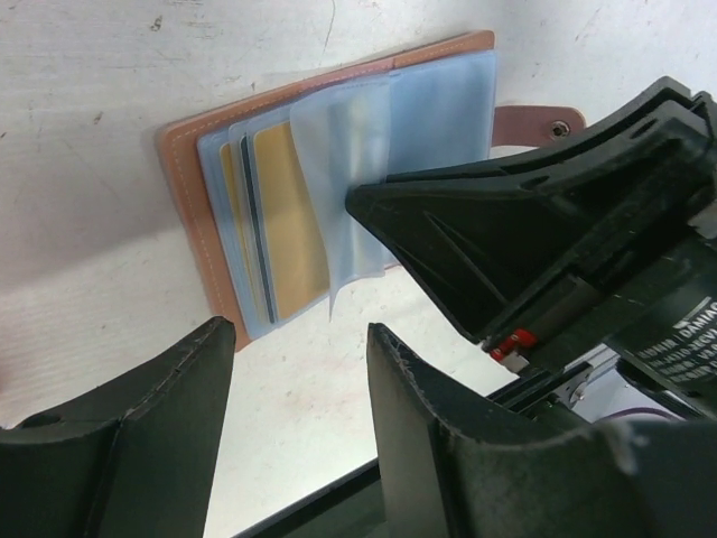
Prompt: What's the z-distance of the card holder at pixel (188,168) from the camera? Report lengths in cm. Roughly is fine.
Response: 17 centimeters

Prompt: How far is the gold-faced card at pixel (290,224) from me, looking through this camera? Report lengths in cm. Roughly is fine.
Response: 21 centimeters

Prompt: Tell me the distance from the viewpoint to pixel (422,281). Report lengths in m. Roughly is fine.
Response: 0.20 meters

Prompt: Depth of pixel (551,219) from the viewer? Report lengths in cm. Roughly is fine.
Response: 16 centimeters

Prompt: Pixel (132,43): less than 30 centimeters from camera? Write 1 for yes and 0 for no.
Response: 1

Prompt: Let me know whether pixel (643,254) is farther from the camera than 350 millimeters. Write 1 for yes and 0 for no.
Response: 0

